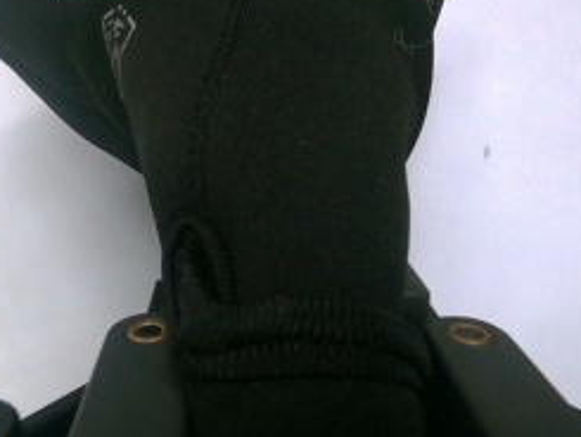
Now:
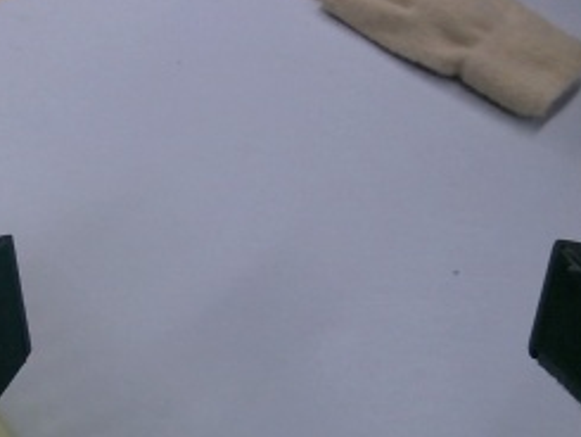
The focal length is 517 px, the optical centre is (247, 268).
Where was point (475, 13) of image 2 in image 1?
out of view
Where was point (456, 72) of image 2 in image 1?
out of view
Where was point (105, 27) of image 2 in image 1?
out of view
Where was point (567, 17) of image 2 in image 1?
out of view
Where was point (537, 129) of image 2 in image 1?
out of view
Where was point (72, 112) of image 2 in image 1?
out of view
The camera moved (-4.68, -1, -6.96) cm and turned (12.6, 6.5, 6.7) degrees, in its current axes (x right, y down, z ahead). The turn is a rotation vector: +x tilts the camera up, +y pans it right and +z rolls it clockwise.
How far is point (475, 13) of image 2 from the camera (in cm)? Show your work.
In image 1: out of view, so can't triangulate
Depth by eye ≈ 30.4 cm
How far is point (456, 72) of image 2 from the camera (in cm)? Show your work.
In image 1: out of view, so can't triangulate
Depth by eye ≈ 30.7 cm
